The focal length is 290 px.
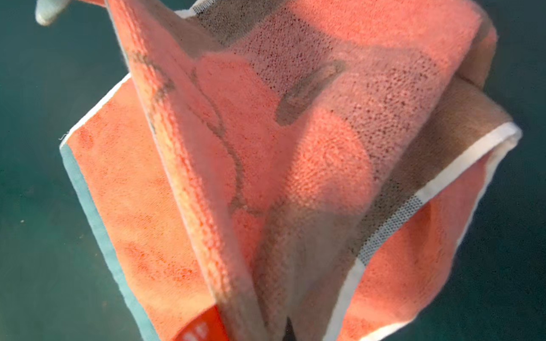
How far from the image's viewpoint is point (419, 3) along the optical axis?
0.548ft

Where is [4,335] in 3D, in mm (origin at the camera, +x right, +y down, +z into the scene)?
(-233, 135, 229)

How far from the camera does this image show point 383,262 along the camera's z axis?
0.525ft

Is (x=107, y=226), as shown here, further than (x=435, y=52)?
Yes

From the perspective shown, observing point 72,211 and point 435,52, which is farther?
point 72,211

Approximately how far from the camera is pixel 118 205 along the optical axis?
8.48 inches

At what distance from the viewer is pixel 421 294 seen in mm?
157

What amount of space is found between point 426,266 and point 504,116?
3.16 inches

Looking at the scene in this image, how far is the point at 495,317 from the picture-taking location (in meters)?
0.15

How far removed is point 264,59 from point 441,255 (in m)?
0.15

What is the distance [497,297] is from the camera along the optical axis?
0.504ft

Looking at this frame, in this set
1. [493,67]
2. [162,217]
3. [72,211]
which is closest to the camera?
[493,67]

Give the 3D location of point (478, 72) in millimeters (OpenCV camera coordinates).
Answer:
(110, -49, 165)

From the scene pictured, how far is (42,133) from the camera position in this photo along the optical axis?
0.24 m

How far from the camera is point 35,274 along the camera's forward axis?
0.750ft

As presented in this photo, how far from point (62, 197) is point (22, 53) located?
0.480ft

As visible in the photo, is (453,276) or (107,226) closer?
(453,276)

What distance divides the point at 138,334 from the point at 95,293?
0.156ft

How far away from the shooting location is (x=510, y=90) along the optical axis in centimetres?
16.4

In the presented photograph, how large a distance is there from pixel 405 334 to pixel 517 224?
7.9 cm

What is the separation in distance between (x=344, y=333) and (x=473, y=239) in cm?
8.3

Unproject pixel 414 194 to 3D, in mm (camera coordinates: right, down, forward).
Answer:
(68, 11, 144)

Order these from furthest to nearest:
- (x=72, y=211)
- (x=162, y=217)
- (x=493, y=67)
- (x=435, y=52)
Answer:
(x=72, y=211) > (x=162, y=217) > (x=493, y=67) > (x=435, y=52)
